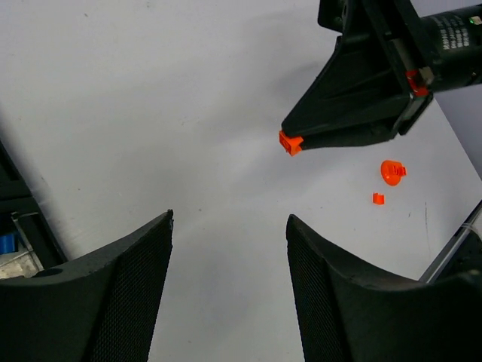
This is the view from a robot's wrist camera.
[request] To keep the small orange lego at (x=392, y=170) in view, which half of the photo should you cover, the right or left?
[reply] left
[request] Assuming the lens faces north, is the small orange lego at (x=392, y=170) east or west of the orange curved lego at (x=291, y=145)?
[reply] east
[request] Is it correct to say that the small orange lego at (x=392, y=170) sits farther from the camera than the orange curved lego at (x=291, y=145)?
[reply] yes
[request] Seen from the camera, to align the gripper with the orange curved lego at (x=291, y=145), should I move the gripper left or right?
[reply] right
